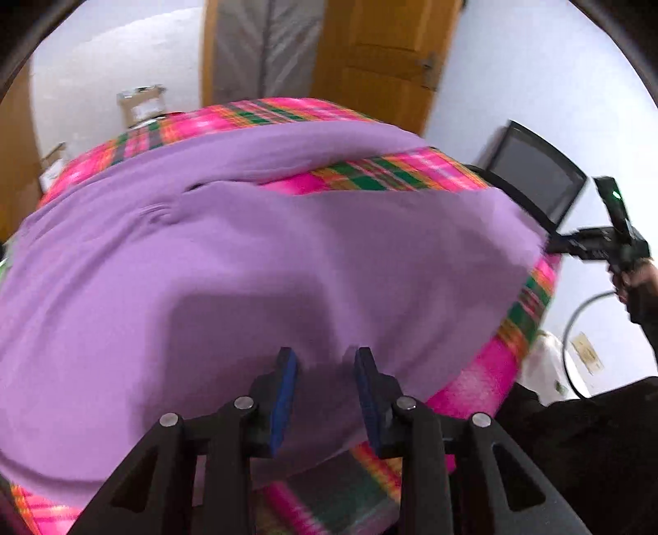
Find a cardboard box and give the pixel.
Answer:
(142, 103)

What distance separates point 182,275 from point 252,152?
20.4cm

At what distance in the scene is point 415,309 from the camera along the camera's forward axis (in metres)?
0.155

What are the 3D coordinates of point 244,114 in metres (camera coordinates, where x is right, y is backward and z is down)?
(-0.175, -0.420, -0.368)

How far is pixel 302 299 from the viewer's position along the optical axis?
0.147m

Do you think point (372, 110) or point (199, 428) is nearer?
point (199, 428)

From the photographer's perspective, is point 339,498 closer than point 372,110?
Yes

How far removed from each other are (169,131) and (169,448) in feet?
1.774

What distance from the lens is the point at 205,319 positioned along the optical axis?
129mm

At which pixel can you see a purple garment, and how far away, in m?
(255, 264), 0.157 m

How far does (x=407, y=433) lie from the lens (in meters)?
0.066

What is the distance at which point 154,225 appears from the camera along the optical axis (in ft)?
0.539

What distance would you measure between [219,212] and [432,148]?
1.454 feet

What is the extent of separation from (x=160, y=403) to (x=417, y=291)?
0.170 m

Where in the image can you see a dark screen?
(535,177)

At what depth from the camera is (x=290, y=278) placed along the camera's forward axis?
0.155 metres

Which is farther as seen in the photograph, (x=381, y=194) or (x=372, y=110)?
(x=372, y=110)

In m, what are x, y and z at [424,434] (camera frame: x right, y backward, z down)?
(0.028, -0.061, 0.042)

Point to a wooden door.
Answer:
[378, 54]

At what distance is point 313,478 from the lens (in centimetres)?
9.5

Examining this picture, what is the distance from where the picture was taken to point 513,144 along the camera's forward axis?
732mm
